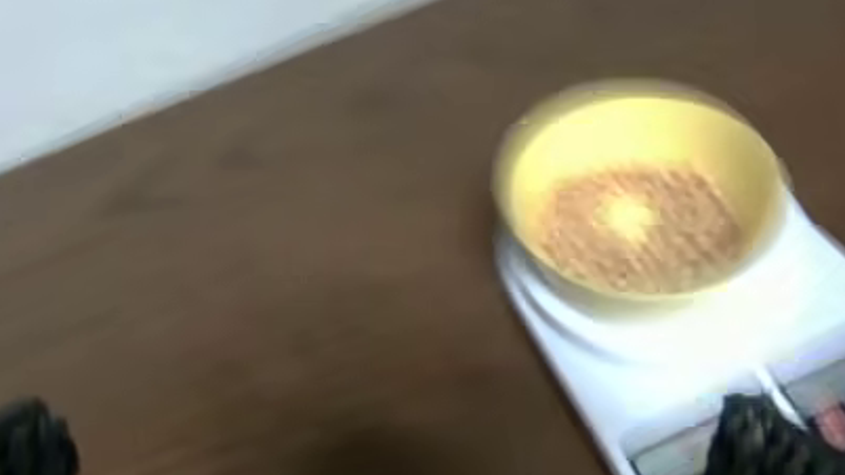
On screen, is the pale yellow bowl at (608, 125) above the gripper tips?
Yes
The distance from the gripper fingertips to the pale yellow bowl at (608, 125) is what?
Roughly 28.0cm
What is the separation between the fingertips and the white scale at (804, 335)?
Roughly 26.8cm
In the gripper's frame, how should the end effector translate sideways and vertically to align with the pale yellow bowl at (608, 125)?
Right: 10.6cm; down: 4.5cm
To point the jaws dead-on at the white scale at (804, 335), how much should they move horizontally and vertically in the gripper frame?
Right: 17.7cm; down: 11.0cm
